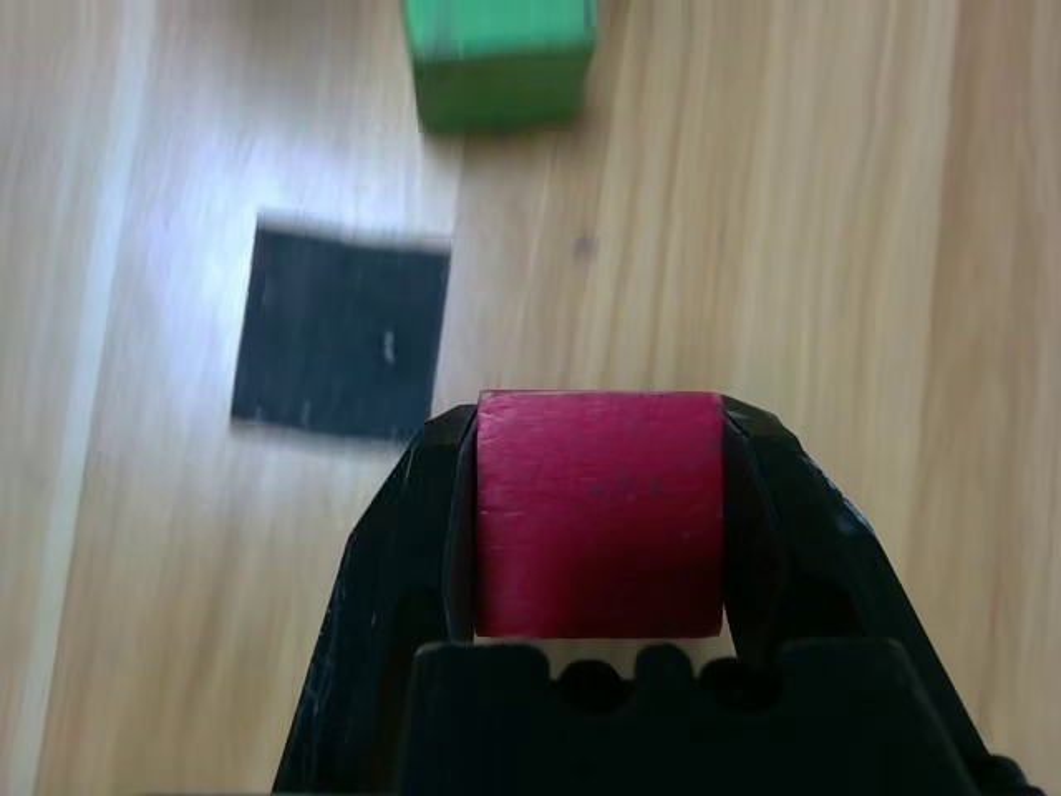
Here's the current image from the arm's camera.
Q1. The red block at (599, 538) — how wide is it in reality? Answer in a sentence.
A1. The width of the red block at (599, 538) is 0.039 m.

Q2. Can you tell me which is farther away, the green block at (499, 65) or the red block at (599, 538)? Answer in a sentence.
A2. From the camera's viewpoint, the farther of the green block at (499, 65) and the red block at (599, 538) is the green block.

